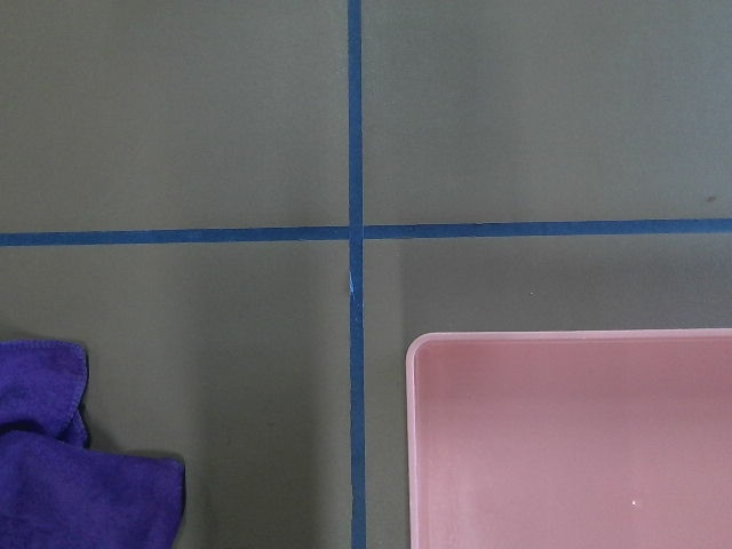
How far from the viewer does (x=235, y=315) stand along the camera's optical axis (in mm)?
392

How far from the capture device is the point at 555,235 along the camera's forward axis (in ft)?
1.270

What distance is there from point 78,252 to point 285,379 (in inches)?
7.29

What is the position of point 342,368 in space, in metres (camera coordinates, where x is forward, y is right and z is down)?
(0.386, -0.018, 0.070)

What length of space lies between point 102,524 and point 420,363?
245 millimetres

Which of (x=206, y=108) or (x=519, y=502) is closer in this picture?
(x=519, y=502)

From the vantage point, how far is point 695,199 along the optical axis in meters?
0.385

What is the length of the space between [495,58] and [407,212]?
0.135 metres

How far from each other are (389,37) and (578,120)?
15.5 cm

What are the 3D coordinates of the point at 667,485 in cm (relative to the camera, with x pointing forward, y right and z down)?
(36.4, 20.7, 14.7)

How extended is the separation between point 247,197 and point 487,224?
7.11 inches

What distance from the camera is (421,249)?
39.0 centimetres

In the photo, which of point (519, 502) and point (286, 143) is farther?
point (286, 143)

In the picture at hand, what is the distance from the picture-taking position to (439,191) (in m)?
0.393

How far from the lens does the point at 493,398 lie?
377mm

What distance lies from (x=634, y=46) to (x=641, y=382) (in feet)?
0.816

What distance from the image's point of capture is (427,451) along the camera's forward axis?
0.376m

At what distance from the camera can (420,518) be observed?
37.3cm

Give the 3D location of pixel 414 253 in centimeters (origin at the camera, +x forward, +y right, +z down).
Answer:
(39.0, 3.5, -1.4)

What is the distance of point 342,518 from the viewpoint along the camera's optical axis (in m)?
0.377
